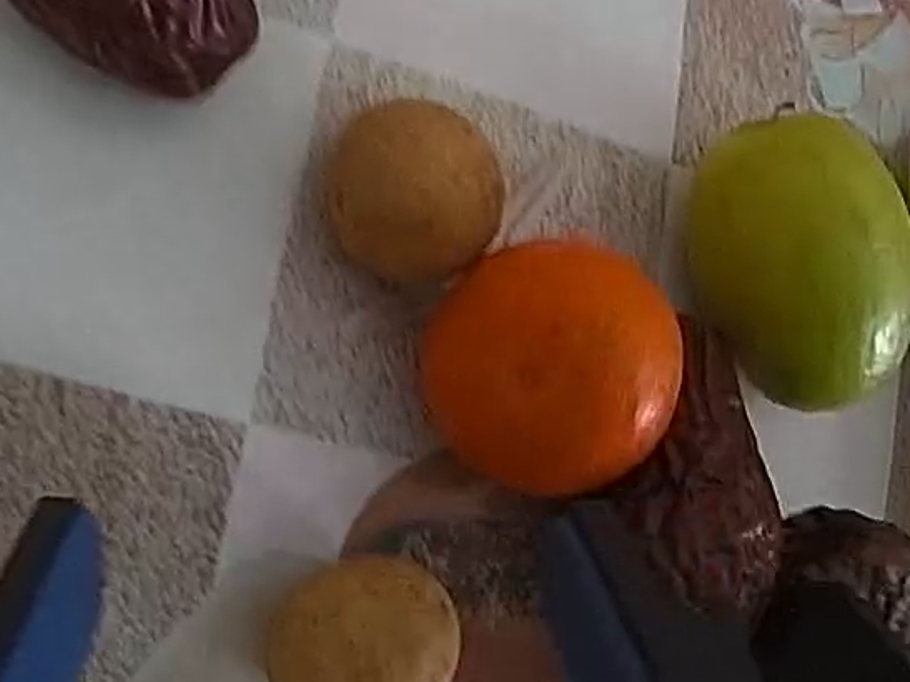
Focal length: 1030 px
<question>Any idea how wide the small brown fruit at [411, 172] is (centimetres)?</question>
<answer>2.5 cm</answer>
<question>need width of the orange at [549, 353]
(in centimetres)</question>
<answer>3.6 cm</answer>
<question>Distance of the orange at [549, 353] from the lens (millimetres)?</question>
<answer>129 mm</answer>
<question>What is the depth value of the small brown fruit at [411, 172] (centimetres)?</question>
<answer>13.6 cm</answer>
